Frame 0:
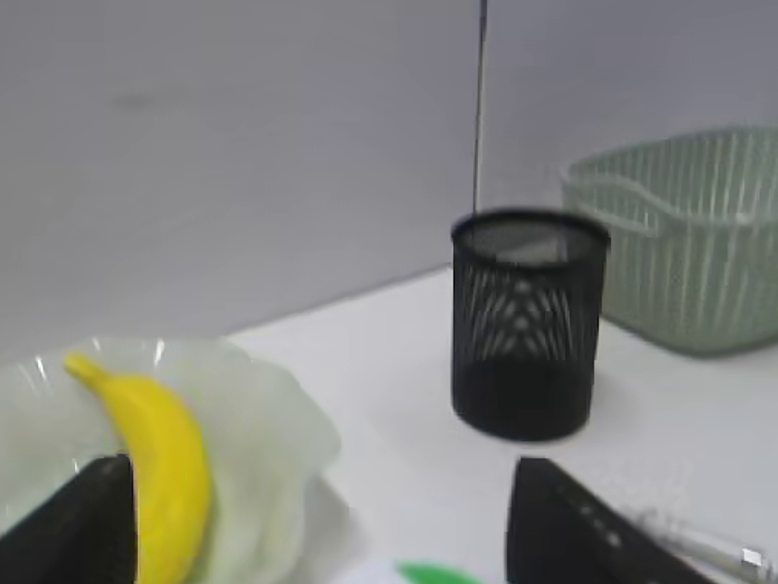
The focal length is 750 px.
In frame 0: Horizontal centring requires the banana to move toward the right.
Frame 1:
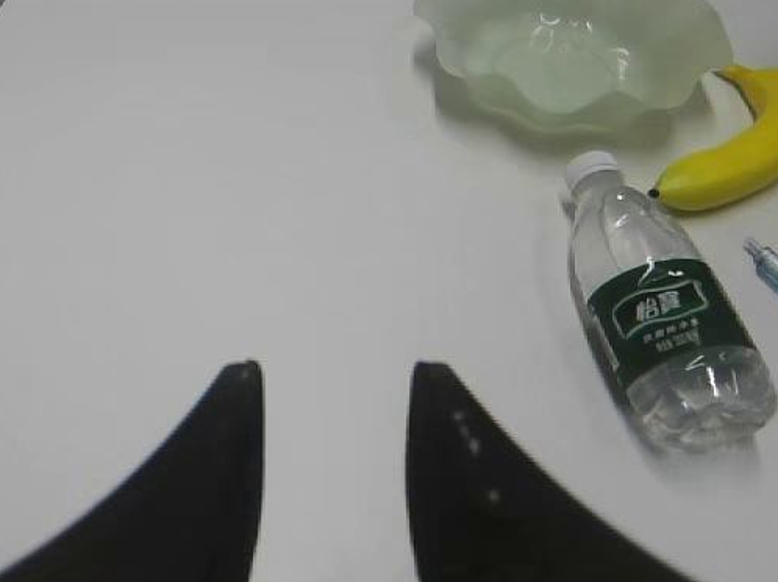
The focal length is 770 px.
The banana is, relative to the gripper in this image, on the right.
